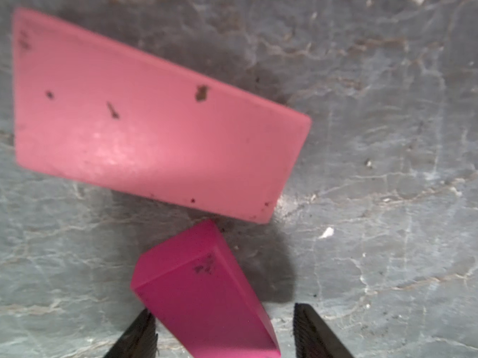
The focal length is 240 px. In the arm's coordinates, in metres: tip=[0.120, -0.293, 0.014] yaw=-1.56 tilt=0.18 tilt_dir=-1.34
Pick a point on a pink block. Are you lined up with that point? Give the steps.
Pink block: pixel (125, 123)
Where the gripper would land: (223, 312)
Gap right in the picture ~ -0.023 m
Gap up in the picture ~ 0.077 m
Picture right, in the arm's axes = (cos(yaw), sin(yaw)) = (cos(-1.56), sin(-1.56)) = (0.011, -1.000)
Picture up, in the arm's axes = (-sin(yaw), cos(yaw)) = (1.000, 0.011)
Move = gap right * picture right + gap up * picture up = -0.023 * (0.011, -1.000) + 0.077 * (1.000, 0.011) = (0.077, 0.024) m
New position = tip + move = (0.120, -0.293) + (0.077, 0.024) = (0.197, -0.269) m
Distance to move = sqrt(0.077**2 + 0.024**2) = 0.081 m
Lined up (within 0.02 m)? 0.081 >= 0.02, so no
